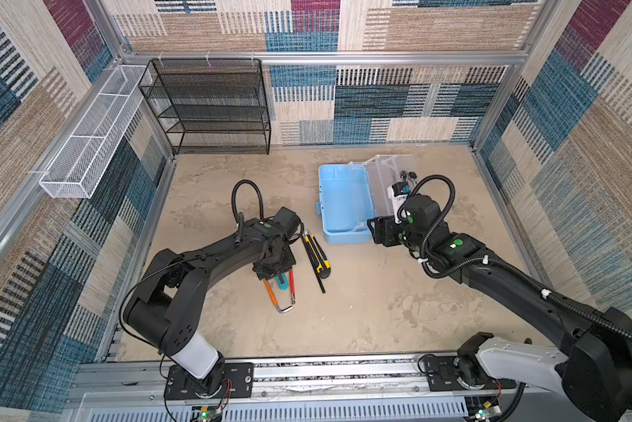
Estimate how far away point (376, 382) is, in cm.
75.0
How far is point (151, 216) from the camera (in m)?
1.104
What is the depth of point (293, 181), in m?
1.134
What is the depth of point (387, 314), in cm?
85.1
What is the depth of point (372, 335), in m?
0.810
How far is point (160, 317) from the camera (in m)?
0.454
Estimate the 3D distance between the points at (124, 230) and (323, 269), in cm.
60.9
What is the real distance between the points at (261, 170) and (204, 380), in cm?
69.2
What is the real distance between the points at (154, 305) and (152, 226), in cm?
65.8
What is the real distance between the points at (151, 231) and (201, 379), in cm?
55.4
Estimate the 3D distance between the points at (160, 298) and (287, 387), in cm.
43.9
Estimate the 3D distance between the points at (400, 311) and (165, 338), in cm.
61.5
